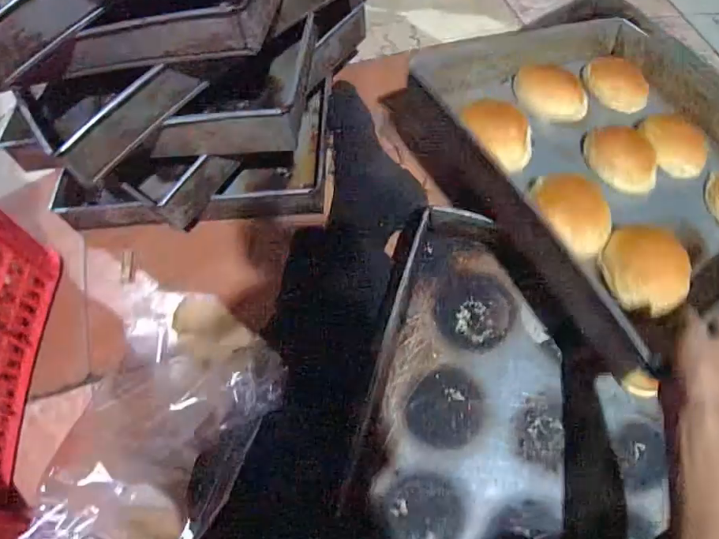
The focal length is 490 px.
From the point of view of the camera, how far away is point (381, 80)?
2.390 feet

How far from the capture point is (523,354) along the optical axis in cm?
52.0

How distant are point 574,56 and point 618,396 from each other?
464 millimetres

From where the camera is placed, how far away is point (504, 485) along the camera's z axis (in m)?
0.467

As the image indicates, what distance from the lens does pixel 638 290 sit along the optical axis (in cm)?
42.7

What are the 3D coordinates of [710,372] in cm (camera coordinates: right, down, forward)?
(25.7, 7.6, 29.0)

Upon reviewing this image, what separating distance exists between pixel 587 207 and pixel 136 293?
553 mm

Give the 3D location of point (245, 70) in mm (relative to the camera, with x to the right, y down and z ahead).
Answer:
(-138, -236, 542)

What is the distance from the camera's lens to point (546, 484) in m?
0.463

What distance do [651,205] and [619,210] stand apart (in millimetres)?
47

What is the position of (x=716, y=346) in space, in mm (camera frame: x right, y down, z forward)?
(279, 60, 309)

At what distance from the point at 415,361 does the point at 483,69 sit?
37.2 cm

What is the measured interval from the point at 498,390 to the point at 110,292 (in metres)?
0.509

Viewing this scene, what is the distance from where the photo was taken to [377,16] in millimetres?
794

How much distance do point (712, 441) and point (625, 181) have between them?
1.091 feet

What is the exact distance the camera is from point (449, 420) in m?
0.502

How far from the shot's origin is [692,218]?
0.493 m

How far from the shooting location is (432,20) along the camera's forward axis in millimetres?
792
